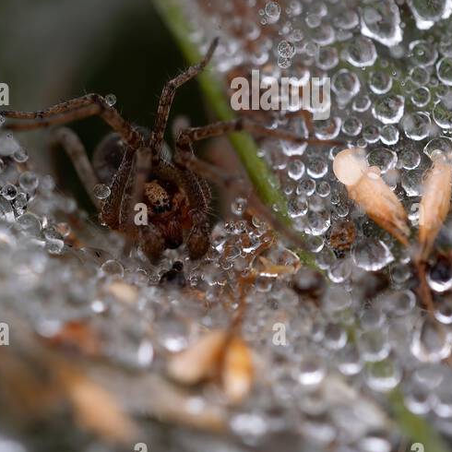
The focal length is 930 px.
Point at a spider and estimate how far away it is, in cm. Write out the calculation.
Location: (151, 168)
Edges: (0, 113), (292, 235)
Size in pixels = sqrt((292 - 0)^2 + (235 - 113)^2) = 316 px
Real size ≈ 2.0 cm
Distance from the camera = focal length * real size / size in pixels = 930 * 2.0 / 316 = 5.9 cm
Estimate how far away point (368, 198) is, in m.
0.052
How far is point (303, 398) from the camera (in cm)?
4.5
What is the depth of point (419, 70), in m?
0.054
